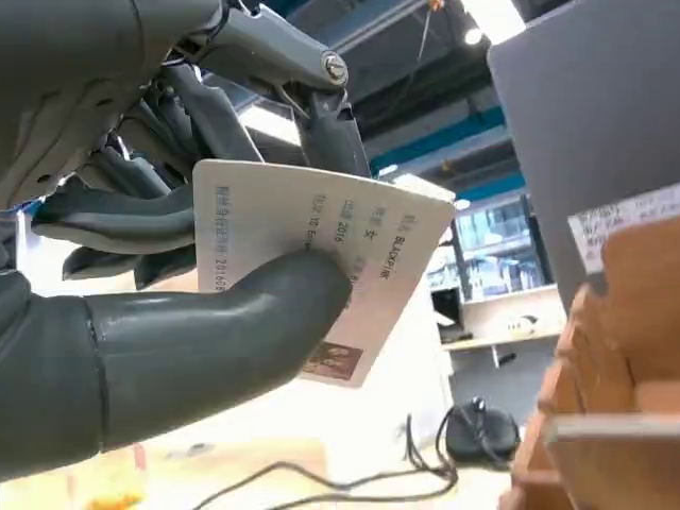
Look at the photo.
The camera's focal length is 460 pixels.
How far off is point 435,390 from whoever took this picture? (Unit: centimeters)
44.5cm
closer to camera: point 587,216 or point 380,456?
point 587,216
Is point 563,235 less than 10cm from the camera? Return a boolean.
false
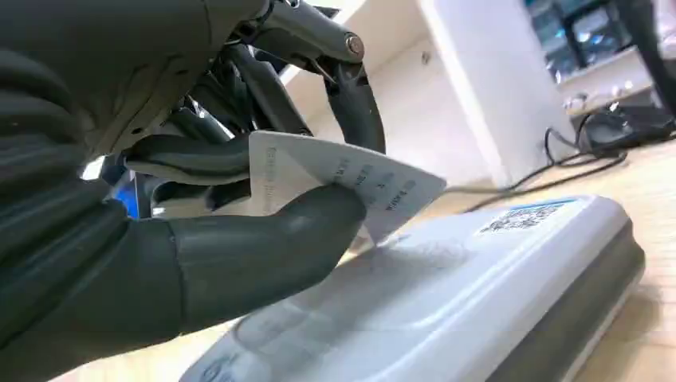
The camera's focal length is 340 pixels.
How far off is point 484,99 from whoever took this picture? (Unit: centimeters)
30.2cm
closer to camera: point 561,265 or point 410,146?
point 561,265
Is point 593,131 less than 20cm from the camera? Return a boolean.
false
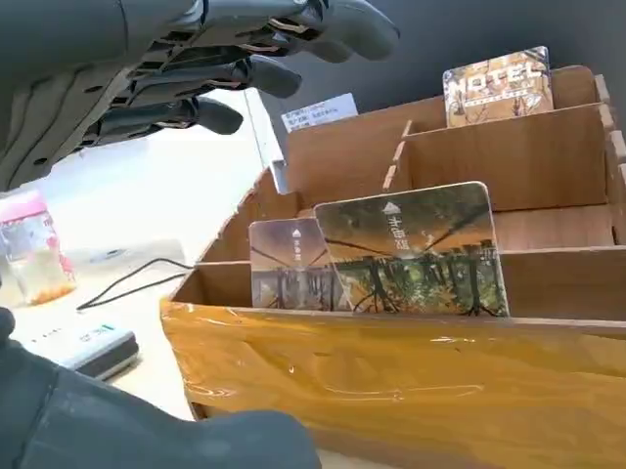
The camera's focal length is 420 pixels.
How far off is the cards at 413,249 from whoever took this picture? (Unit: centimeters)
13.1cm
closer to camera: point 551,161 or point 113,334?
point 551,161
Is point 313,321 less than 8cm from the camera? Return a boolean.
false
